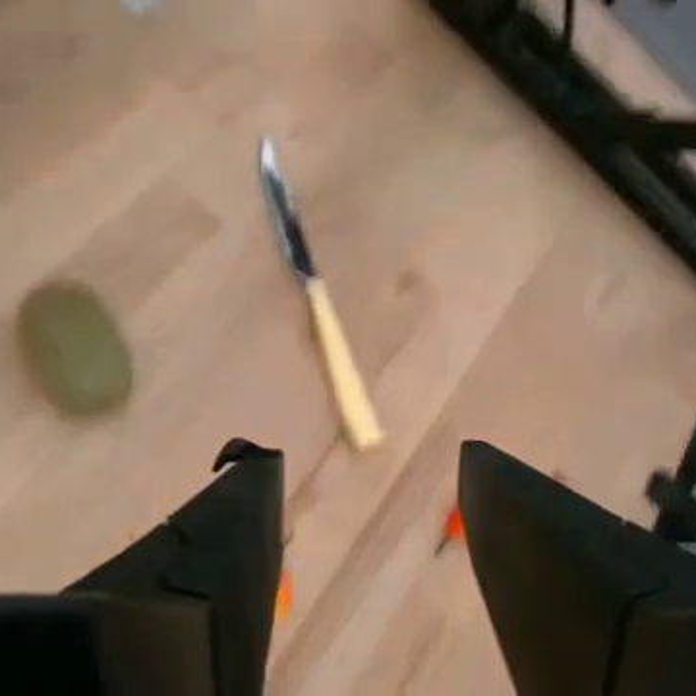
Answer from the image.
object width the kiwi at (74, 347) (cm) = 5
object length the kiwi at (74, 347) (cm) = 7
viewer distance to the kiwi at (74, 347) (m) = 0.30
